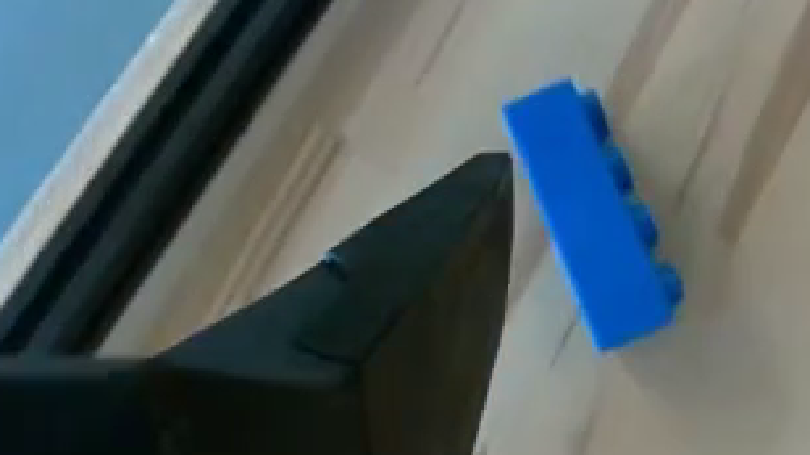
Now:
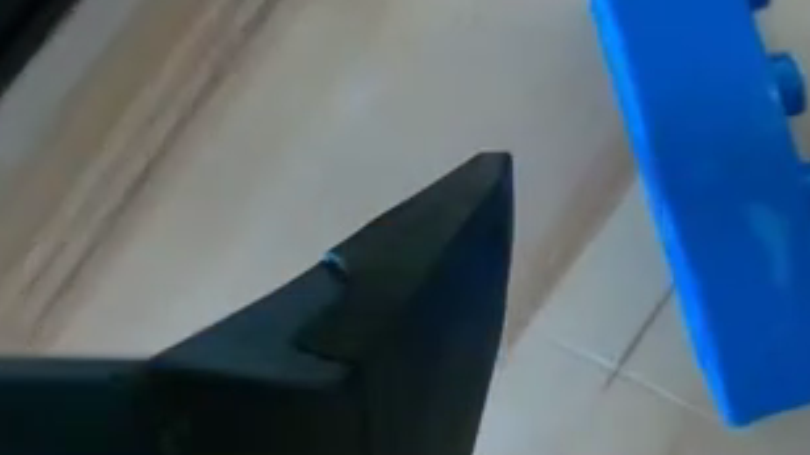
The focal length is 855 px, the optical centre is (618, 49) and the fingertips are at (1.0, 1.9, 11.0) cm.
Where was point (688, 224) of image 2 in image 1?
[569, 250]
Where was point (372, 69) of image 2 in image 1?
[393, 189]
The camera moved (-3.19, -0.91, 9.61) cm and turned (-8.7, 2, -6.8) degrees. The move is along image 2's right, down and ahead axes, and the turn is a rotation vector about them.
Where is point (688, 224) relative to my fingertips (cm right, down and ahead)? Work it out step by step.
In image 1: (569, 250)
Lens distortion: small
With the camera's turn undone = (569, 250) rotated by (8.7, -2, 6.8) degrees = (525, 109)
Parallax in x = 525 - 688 = -163 px
Pixels from centre = 525 - 618 = -93 px
Depth = (focal length * move right - pixels from centre * move ahead) / parallax = (855 * (-3.19) - (-93) * 9.61) / (-163) = (-2727.45 - (-893.73)) / (-163) = -1833.72 / (-163) = 11.2 cm
Right of the camera = (x - centre x) * depth / focal length = (688 - 618) * 11.2 / 855 = 0.9 cm
Down from the camera = (y - centre y) * depth / focal length = (224 - 49) * 11.2 / 855 = 2.3 cm
Offset = (right, down, depth) - fingertips = (0.9, 2.3, 11.2) - (1.0, 1.9, 11.0) = (-0.1, 0.4, 0.2) cm
Between the fingers? yes
